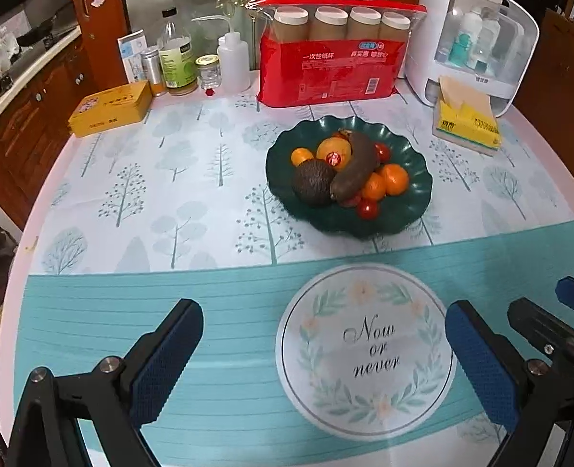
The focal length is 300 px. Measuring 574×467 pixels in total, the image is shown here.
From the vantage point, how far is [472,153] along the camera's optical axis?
0.462 meters

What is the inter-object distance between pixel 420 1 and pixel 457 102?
24.4 centimetres

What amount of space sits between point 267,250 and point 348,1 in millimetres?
418

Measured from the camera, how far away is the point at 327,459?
0.742ft

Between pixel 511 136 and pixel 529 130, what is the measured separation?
0.113 metres

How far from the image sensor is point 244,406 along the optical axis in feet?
0.853

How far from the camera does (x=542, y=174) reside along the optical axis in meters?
0.437

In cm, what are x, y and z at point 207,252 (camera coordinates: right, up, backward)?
(-9.9, -2.4, -35.7)

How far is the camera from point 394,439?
233 millimetres

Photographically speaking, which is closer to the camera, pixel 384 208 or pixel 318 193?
pixel 318 193

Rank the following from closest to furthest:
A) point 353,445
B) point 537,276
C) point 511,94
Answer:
point 353,445 → point 537,276 → point 511,94

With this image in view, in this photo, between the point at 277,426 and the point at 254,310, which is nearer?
the point at 277,426

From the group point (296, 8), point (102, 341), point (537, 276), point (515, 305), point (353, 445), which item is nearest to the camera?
point (515, 305)

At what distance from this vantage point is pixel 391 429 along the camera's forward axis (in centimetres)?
23.9

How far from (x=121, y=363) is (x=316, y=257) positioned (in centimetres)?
29.3

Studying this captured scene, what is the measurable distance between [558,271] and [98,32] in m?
1.044

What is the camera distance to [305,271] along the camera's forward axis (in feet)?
1.126

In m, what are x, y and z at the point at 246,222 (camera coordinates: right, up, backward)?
(-0.053, 0.014, -0.382)

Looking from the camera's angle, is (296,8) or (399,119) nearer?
(296,8)

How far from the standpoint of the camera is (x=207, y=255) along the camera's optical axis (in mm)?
356

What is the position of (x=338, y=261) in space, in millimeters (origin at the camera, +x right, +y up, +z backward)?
(61, -34, -349)

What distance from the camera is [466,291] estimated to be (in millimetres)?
318

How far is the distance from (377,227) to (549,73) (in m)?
2.176
